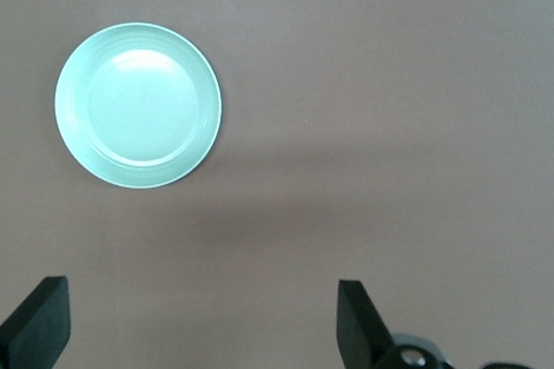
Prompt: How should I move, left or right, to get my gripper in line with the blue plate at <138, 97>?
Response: left

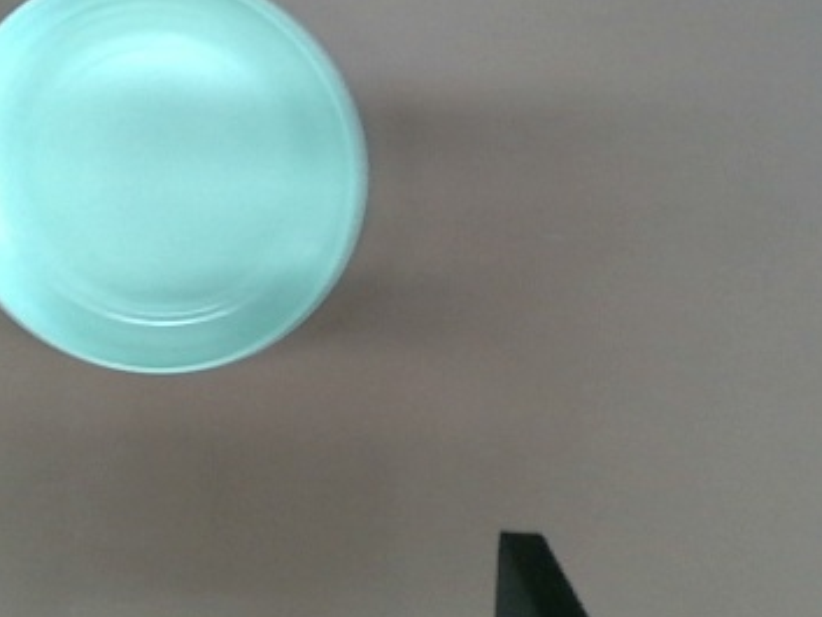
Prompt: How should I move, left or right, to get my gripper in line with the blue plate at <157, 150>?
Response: left

